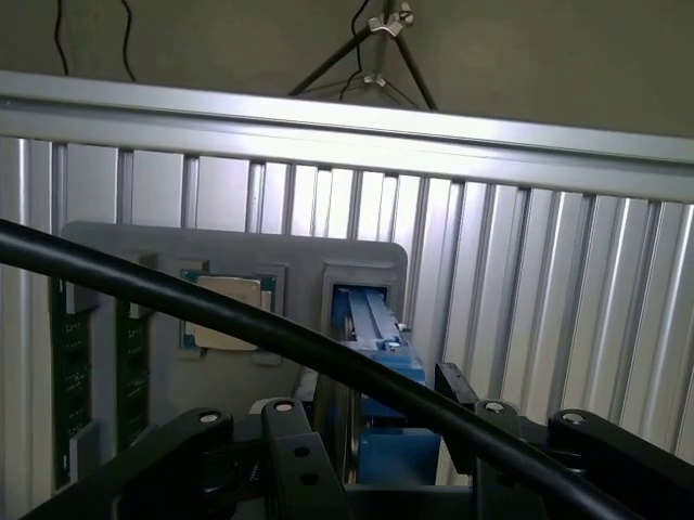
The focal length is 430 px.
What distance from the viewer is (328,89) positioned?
3.308 feet

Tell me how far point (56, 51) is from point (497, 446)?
53.55 inches

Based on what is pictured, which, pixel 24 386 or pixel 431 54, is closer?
pixel 24 386

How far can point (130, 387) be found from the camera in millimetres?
245

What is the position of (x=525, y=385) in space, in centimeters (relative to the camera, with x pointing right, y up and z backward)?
(11.4, -7.7, -27.1)

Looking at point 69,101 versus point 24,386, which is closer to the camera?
point 69,101

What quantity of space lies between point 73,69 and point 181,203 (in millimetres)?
1094

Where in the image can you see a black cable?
(163, 283)

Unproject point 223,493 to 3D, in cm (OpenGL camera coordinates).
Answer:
(-2.7, -5.1, -9.4)

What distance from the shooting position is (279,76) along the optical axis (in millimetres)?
1072

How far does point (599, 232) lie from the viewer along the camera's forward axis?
26.1 cm

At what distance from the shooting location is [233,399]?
0.264 m

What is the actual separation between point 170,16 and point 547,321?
117.5cm

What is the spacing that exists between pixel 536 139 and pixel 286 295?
0.574 feet

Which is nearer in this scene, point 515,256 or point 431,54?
point 515,256

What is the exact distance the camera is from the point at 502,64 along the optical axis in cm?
108.6

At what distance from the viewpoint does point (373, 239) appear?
10.19 inches

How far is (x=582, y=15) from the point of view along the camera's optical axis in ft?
3.542

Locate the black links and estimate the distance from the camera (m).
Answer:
(287,439), 0.087 m
